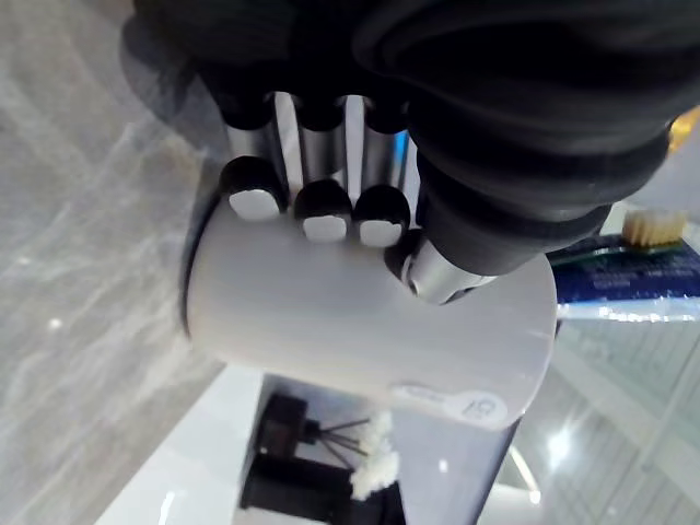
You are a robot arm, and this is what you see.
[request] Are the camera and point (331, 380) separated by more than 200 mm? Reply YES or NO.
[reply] NO
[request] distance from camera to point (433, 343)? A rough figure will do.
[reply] Roughly 126 mm.
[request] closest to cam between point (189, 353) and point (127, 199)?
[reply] That would be point (127, 199).
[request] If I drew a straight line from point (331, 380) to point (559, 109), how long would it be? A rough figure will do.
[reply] It's about 118 mm.
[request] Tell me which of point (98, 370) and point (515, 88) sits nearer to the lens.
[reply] Point (515, 88), by the look of it.
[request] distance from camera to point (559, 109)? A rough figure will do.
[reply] That's 43 mm.
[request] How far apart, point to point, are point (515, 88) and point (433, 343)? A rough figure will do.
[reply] 97 mm
